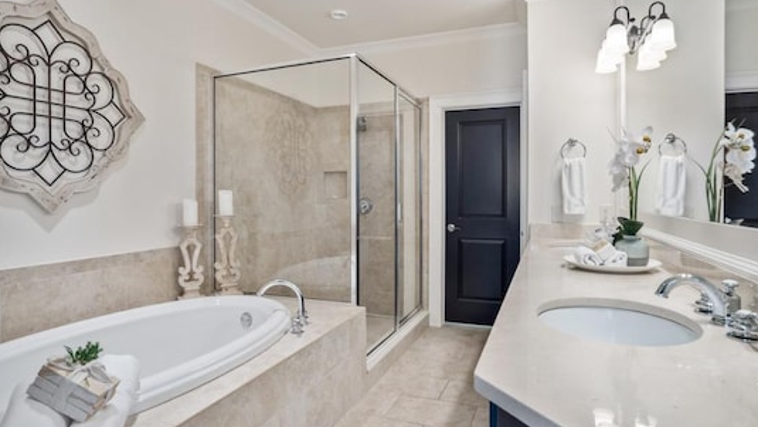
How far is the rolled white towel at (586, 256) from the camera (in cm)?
155.4
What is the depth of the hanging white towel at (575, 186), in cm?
257.6
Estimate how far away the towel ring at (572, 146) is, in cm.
265.8
